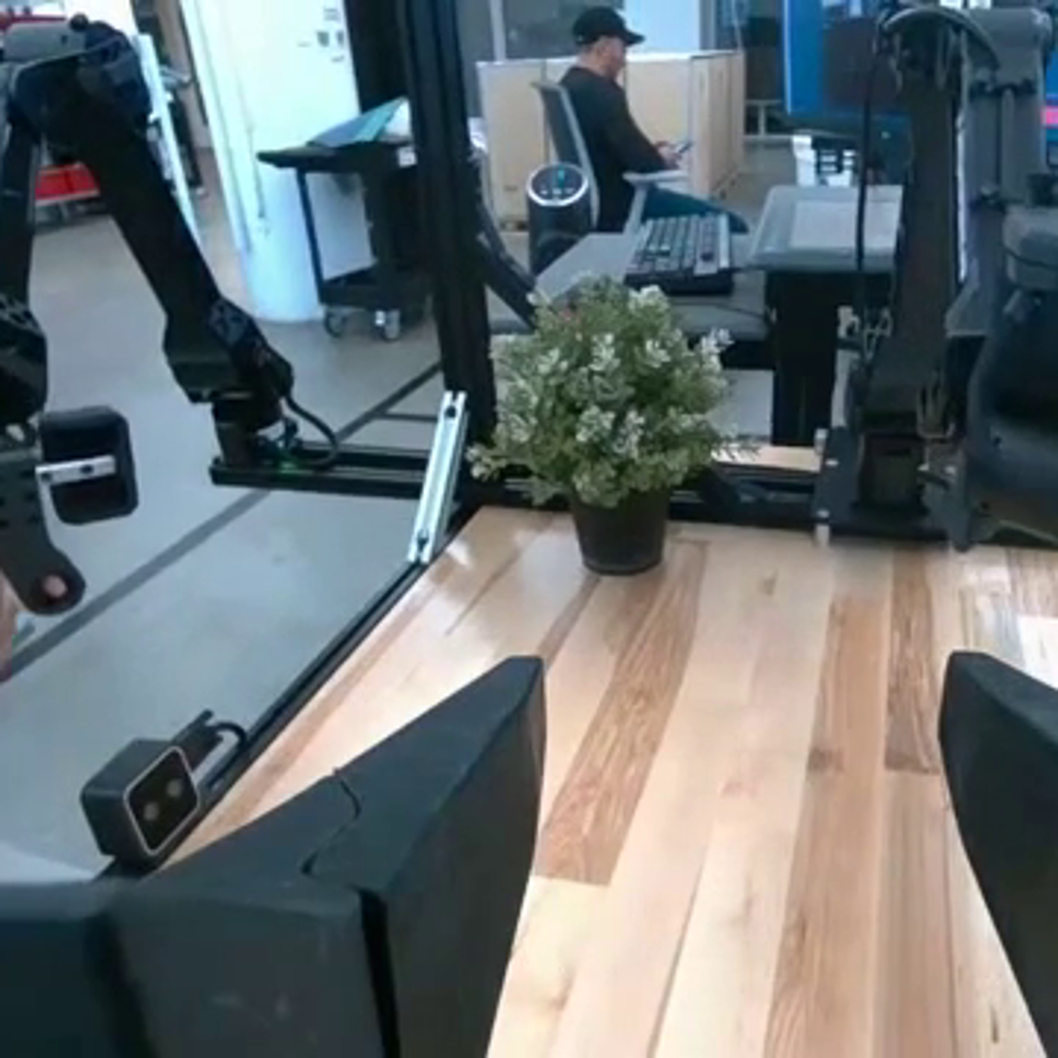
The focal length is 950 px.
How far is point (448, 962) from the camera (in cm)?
7.3
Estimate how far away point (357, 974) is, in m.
0.057
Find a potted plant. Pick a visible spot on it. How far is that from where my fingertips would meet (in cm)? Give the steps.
Where the fingertips would meet: at (751, 694), depth ≈ 10.9 cm
Potted plant: at (609, 386), depth ≈ 64.2 cm
Ahead = object depth − fingertip depth = 64.2 − 10.9 = 53.3 cm
Right of the fingertips ≈ -4.3 cm
Down from the fingertips ≈ -11.6 cm
Total distance = √(ahead² + right² + down²) = √(53.3² + (-4.3)² + (-11.6)²) = 54.7 cm
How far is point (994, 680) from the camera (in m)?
0.097
